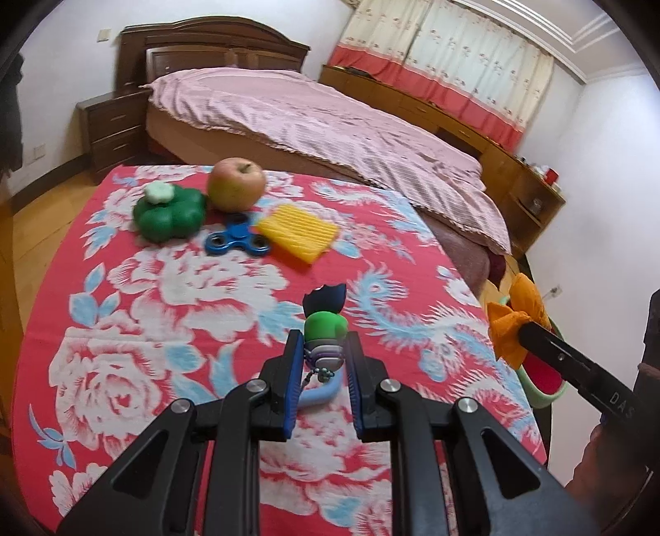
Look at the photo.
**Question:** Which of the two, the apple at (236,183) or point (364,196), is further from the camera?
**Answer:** Point (364,196).

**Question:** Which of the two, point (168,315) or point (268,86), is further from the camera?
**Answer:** Point (268,86).

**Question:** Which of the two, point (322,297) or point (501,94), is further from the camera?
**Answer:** Point (501,94).

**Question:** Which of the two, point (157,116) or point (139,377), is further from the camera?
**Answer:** Point (157,116).

